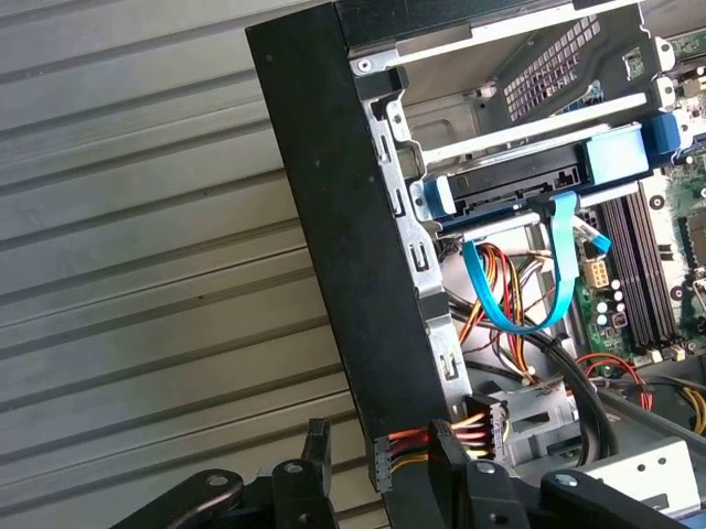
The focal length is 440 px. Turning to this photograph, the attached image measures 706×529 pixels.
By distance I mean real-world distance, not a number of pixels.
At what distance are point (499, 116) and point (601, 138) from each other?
165 millimetres

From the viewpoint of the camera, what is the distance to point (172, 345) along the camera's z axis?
0.347m

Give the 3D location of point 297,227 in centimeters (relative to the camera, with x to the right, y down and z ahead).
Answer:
(-4.5, -3.4, 35.0)

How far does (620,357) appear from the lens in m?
0.352

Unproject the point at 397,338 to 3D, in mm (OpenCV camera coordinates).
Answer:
(18, 28, 175)

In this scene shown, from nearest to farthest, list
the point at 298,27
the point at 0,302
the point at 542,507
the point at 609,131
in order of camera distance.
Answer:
the point at 542,507
the point at 298,27
the point at 609,131
the point at 0,302

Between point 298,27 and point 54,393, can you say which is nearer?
point 298,27

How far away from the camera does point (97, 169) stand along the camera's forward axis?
0.337m

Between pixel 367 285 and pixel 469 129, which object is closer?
pixel 367 285

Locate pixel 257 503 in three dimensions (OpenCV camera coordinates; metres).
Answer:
(-0.022, 0.053, 0.098)

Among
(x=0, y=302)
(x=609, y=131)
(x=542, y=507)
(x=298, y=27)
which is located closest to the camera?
(x=542, y=507)

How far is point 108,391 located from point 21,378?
68 mm

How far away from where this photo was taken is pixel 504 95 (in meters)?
0.332

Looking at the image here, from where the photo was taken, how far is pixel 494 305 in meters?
0.235

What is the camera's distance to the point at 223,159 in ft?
1.126

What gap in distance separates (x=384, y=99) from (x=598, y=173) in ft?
0.337

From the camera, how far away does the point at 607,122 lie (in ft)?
0.680

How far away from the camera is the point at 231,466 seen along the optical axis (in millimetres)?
355

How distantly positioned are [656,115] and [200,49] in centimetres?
31.2

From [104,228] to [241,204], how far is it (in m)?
0.108

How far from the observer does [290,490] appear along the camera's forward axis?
0.314 feet

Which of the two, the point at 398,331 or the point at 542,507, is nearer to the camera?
the point at 542,507

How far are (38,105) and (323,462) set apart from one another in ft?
1.192
